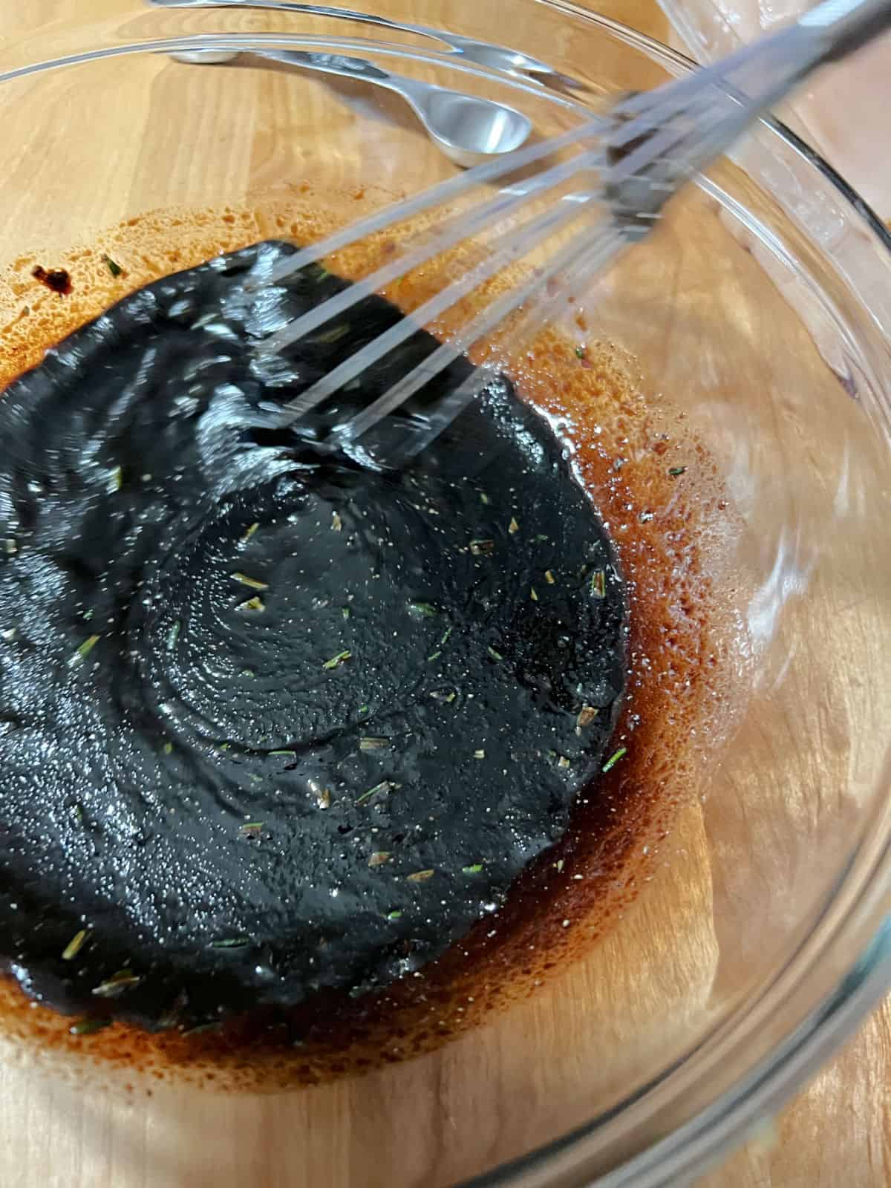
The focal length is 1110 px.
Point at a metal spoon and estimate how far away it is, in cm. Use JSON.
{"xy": [427, 100], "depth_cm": 34.1}
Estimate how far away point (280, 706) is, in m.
0.308
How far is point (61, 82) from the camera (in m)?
0.339
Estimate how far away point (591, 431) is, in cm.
34.6
